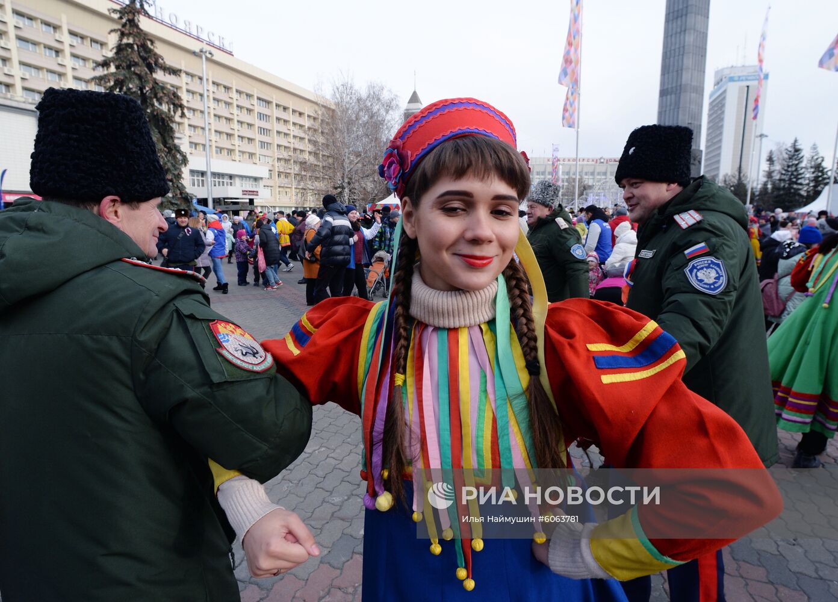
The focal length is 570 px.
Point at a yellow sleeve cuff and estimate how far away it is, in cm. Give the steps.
Location: (626, 549)
Edges: (594, 529), (664, 570)
Size in pixels = √((664 − 594)² + (570 − 529)²) = 81 px
Physical size ≈ 11.4 cm
Depth = focal length × physical size / size in pixels = 570 × 11.4 / 81 = 80.2 cm
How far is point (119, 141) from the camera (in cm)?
94.2
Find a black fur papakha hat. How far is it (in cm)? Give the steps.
Location: (94, 148)
Edges: (38, 127), (165, 177)
Size in pixels = √((165 − 38)² + (177 − 127)²) = 136 px
Physical size ≈ 22.3 cm
Depth = focal length × physical size / size in pixels = 570 × 22.3 / 136 = 93.5 cm
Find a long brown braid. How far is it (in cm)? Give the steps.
Location: (401, 366)
Edges: (394, 497), (406, 236)
Size in pixels = √((406 − 394)² + (497 − 236)²) = 261 px
Physical size ≈ 43.4 cm
Depth = focal length × physical size / size in pixels = 570 × 43.4 / 261 = 94.8 cm
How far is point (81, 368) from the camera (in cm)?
82.8
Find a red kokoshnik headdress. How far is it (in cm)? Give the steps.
Location: (440, 132)
Edges: (378, 167), (497, 110)
Size in pixels = √((497 − 378)² + (167 − 110)²) = 132 px
Physical size ≈ 21.7 cm
Depth = focal length × physical size / size in pixels = 570 × 21.7 / 132 = 93.7 cm
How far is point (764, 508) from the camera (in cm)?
74.9
